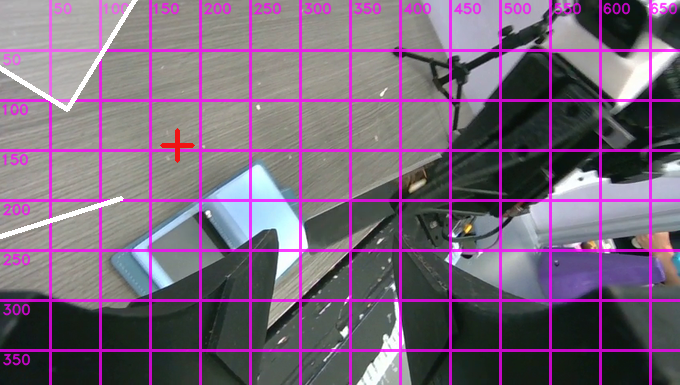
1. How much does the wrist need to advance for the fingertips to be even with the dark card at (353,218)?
4.2 centimeters
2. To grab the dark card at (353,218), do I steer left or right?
right
